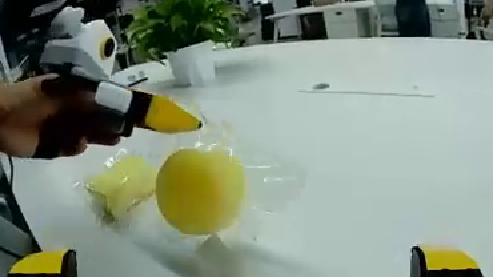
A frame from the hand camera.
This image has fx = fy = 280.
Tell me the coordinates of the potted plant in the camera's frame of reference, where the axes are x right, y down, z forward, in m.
(-0.187, -0.305, 0.785)

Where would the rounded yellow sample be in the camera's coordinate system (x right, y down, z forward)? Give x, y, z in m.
(-0.039, 0.047, 0.234)

